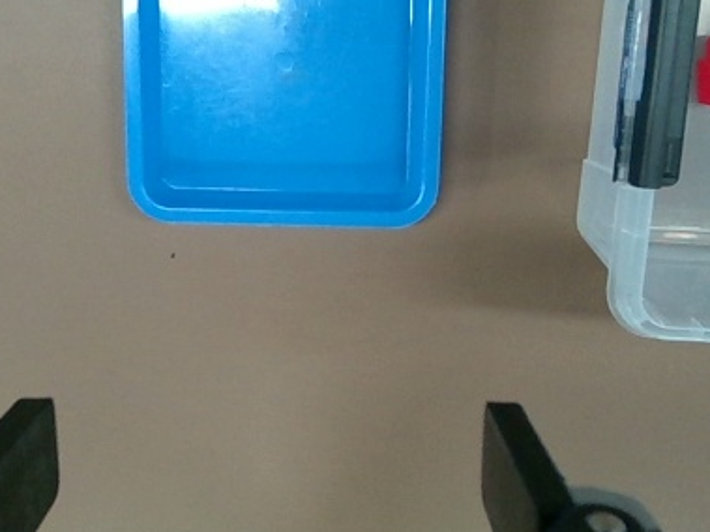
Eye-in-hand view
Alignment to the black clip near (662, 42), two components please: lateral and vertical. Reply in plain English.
Go 22.4cm to the right and 11.7cm up.
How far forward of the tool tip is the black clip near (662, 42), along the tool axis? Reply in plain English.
I'd say 29.3cm.
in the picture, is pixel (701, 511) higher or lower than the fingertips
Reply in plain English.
In the picture, pixel (701, 511) appears lower than the fingertips.
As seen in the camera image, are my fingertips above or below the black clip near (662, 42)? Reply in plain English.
The fingertips appear below the black clip near (662, 42) in the camera image.
